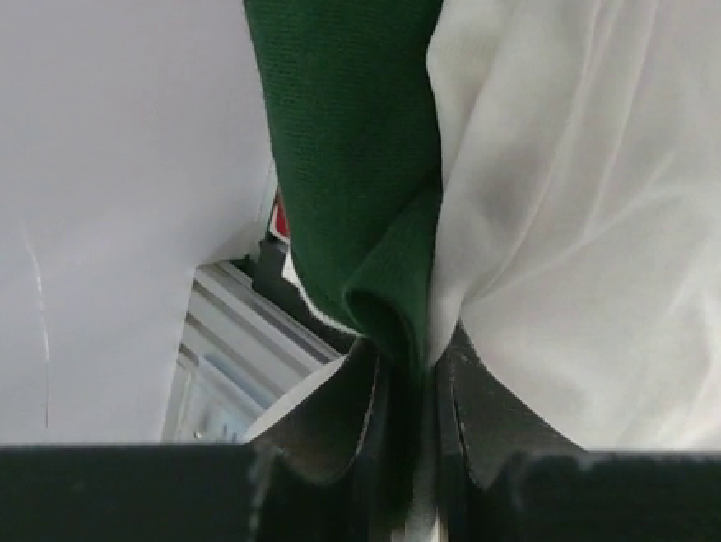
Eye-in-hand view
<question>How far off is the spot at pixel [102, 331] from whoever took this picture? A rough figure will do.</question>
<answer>46 cm.</answer>
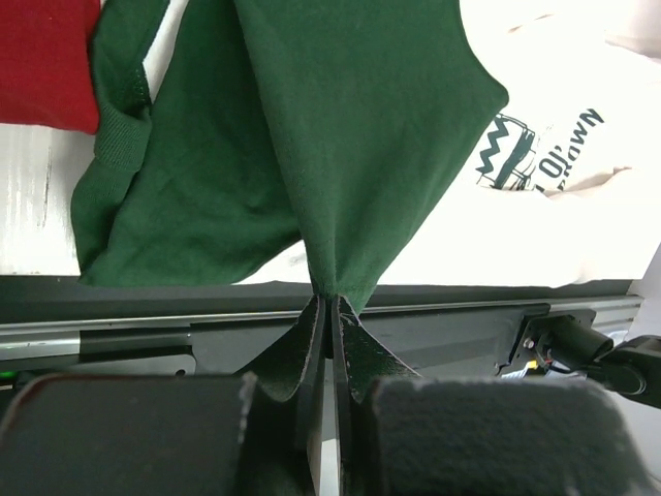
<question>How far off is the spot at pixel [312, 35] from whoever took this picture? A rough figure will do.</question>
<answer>23 cm.</answer>
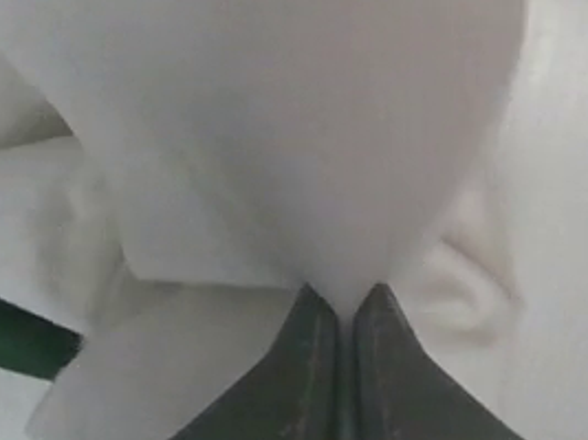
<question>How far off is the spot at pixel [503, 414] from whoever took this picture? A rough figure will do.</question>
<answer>29 cm.</answer>
